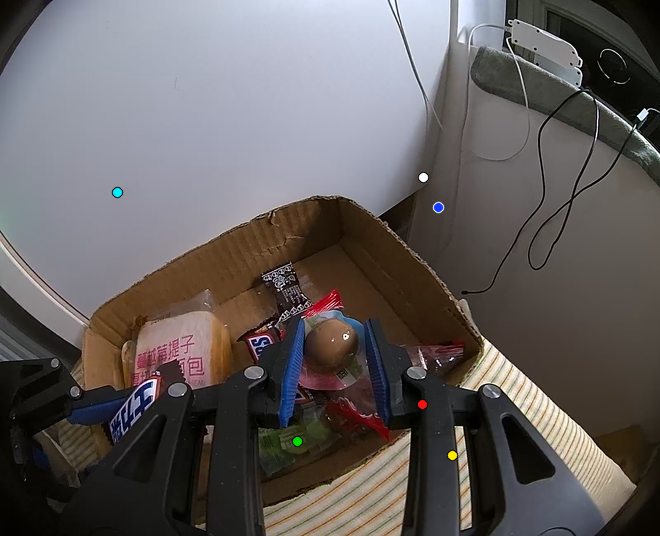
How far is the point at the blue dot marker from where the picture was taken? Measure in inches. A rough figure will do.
Approx. 21 inches.
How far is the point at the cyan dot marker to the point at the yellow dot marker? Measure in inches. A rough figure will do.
Approx. 10 inches.
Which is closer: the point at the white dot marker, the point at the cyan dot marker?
The point at the cyan dot marker.
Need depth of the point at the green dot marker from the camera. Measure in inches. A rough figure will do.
Approx. 5 inches.
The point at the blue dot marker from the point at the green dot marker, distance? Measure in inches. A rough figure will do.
Approx. 21 inches.
